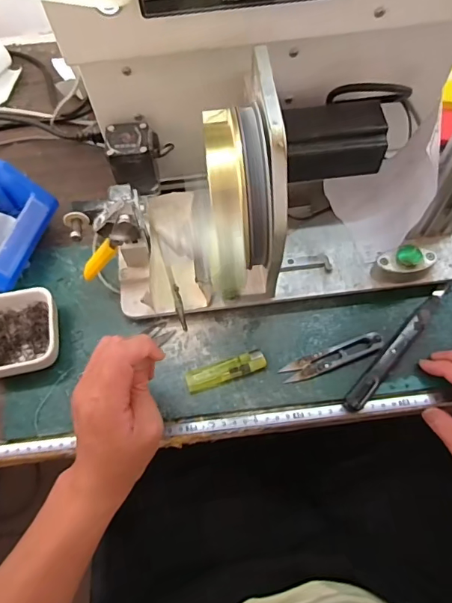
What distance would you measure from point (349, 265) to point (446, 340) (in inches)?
4.66

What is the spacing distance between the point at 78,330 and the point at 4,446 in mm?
126

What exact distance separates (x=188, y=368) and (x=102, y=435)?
0.411ft

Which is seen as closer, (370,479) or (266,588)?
(266,588)

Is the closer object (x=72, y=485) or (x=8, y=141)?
(x=72, y=485)

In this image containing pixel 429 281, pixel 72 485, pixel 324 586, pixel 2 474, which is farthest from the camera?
pixel 2 474

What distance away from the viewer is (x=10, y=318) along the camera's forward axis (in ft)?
1.525

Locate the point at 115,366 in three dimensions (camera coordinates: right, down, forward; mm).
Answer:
(-81, 47, 332)

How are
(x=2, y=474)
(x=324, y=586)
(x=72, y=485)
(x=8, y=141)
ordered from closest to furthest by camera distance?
(x=72, y=485)
(x=324, y=586)
(x=8, y=141)
(x=2, y=474)

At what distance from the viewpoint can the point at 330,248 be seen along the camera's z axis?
0.475 m

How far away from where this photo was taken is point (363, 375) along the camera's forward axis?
430 mm

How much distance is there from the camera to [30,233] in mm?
479

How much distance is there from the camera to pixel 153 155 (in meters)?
0.440

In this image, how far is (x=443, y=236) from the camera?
1.557 ft

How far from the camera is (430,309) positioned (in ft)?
1.492

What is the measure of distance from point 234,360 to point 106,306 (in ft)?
0.481

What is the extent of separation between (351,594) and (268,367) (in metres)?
0.214

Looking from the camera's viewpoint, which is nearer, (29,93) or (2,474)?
(29,93)

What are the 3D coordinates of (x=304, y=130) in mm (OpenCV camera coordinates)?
(73, -160, 424)

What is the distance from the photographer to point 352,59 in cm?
40.1

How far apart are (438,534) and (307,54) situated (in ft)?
1.639

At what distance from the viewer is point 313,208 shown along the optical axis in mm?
490

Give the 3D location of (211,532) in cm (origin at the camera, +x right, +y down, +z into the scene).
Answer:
(-1.5, 23.8, 46.9)
